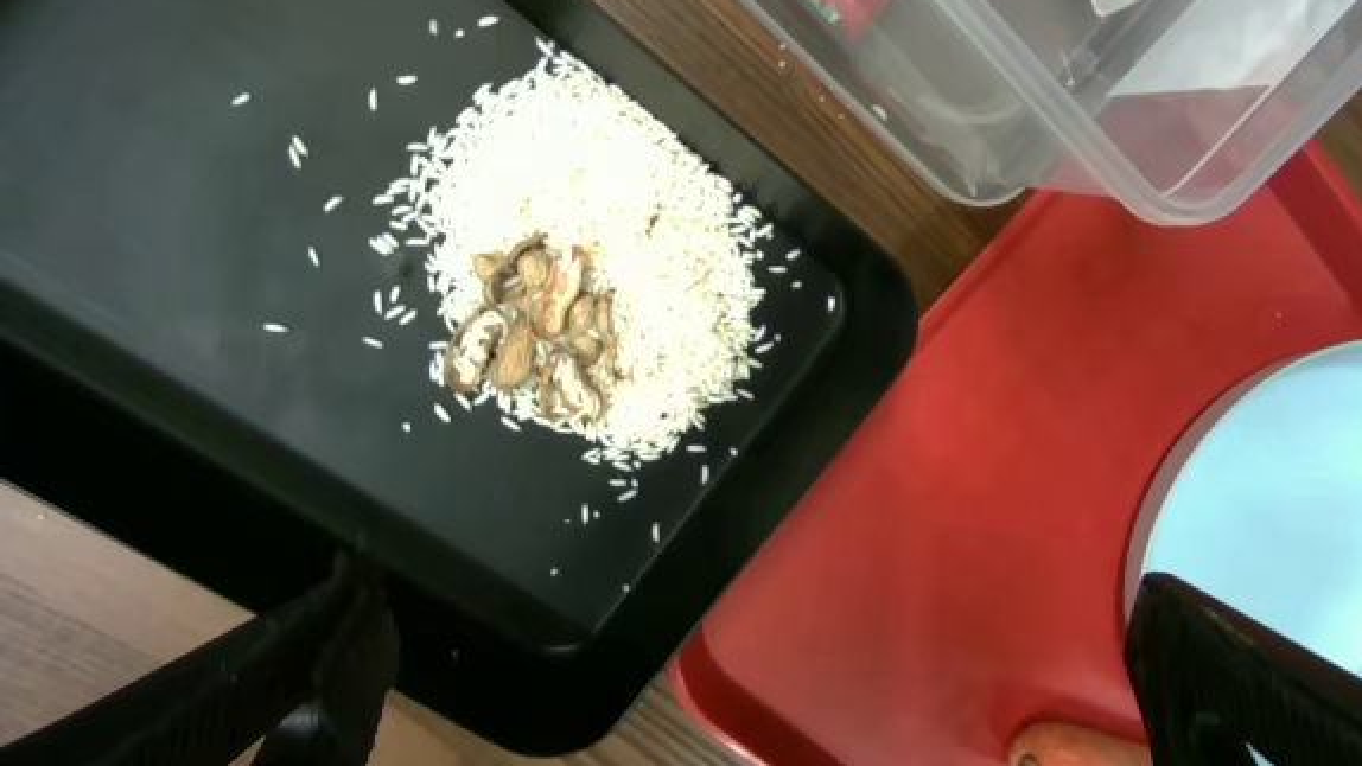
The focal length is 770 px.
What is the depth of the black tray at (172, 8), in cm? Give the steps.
Physical span ≈ 18.4 cm
Edges: (140, 545), (582, 0)
Apparent span = √((582 - 140)² + (545 - 0)²) = 702 px
Distance = focal length · physical span / apparent span = 770 · 18.4 / 702 = 20.2 cm
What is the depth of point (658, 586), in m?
0.260
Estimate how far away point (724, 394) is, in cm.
25.9
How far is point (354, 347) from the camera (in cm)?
23.5
